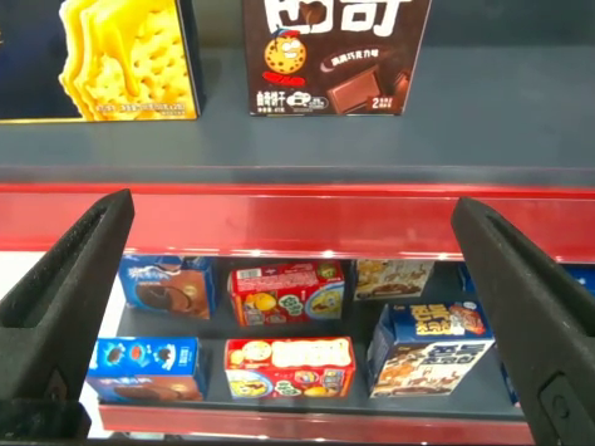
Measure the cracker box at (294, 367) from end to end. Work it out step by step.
Physical span ≈ 13.8 cm
Opposite edges: (225, 369), (354, 366)
Span in pixels = √((354 - 225)² + (369 - 366)²) = 129 px
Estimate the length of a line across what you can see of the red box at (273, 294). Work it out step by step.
Physical span ≈ 13.9 cm
Opposite edges: (231, 298), (343, 288)
Span in pixels = √((343 - 231)² + (298 - 288)²) = 112 px
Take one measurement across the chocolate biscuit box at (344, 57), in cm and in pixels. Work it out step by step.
Physical span ≈ 8.5 cm
Opposite edges: (246, 57), (416, 57)
Span in pixels = 416 - 246 = 170 px
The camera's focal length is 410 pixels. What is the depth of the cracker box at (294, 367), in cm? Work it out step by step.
Distance from the camera = focal length · physical span / span in pixels = 410 · 13.8 / 129 = 43.9 cm
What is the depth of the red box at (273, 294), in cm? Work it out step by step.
Distance from the camera = focal length · physical span / span in pixels = 410 · 13.9 / 112 = 50.9 cm
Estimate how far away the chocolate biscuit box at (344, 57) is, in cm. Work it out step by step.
Distance from the camera = focal length · physical span / span in pixels = 410 · 8.5 / 170 = 20.5 cm
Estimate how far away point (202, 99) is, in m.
0.243
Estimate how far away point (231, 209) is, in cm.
20.1
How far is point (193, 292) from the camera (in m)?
0.525
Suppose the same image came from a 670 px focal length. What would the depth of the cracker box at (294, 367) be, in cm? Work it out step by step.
Distance from the camera = focal length · physical span / span in pixels = 670 · 13.8 / 129 = 71.7 cm
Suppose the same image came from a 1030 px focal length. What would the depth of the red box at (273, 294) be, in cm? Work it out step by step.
Distance from the camera = focal length · physical span / span in pixels = 1030 · 13.9 / 112 = 127.8 cm
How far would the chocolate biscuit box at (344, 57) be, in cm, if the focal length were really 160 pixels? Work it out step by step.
Distance from the camera = focal length · physical span / span in pixels = 160 · 8.5 / 170 = 8.0 cm
